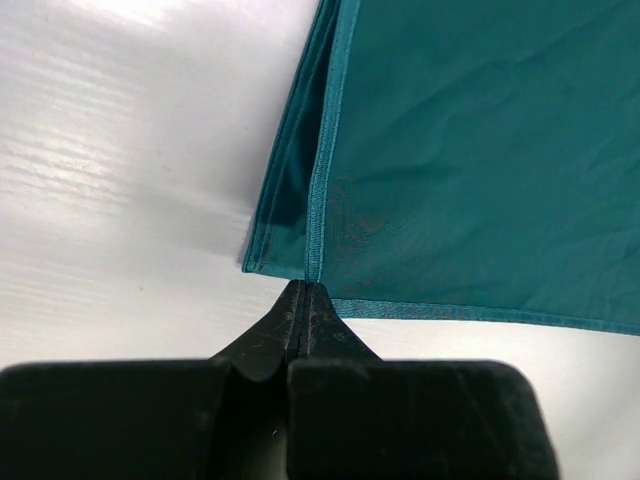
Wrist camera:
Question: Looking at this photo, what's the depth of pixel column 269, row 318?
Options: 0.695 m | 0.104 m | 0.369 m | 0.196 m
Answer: 0.104 m

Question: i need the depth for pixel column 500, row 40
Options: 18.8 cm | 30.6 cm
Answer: 18.8 cm

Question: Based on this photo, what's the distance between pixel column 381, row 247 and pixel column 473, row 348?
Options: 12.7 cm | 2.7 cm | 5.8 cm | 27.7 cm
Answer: 12.7 cm

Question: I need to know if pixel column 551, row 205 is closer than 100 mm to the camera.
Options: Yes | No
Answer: No

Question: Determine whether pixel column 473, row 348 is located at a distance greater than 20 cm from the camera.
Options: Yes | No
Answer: Yes

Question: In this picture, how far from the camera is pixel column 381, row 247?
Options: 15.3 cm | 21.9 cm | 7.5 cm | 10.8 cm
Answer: 21.9 cm

